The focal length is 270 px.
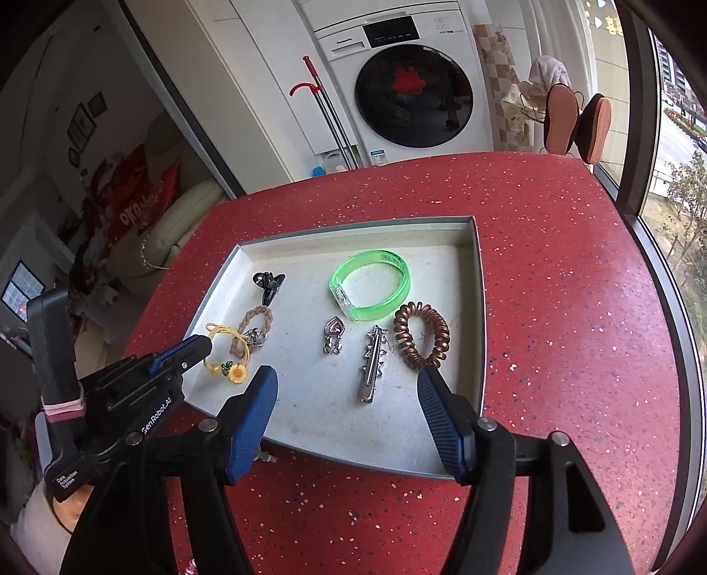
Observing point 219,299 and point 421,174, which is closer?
point 219,299

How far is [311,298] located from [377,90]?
1073 mm

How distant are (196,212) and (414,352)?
1.183 m

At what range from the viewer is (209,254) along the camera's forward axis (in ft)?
1.440

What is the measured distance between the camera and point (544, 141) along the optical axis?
1.791ft

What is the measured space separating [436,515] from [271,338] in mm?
215

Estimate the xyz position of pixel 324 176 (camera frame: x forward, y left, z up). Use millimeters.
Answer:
(445, 39, 224)

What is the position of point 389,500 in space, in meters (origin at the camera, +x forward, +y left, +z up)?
(0.147, -0.029, -0.134)

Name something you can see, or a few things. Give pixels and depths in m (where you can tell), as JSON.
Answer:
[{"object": "coil tie", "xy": [421, 335]}, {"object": "tray", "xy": [479, 309], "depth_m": 0.178}, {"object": "silver clip", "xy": [372, 364], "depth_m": 0.200}, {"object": "green bangle", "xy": [371, 285]}, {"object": "yellow band", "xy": [230, 343]}, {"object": "heart pendant", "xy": [334, 335], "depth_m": 0.228}]

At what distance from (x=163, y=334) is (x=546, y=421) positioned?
0.480 metres

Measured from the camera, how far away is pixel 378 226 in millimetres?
261

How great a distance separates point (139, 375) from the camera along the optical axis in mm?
169

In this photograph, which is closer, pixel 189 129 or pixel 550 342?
pixel 550 342

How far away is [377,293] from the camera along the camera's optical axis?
0.812 ft

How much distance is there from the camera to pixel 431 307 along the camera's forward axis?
21.0 centimetres

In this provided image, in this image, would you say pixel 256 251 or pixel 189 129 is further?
pixel 189 129

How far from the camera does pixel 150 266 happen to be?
3.315ft

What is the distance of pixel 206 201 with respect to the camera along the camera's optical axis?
1.075m
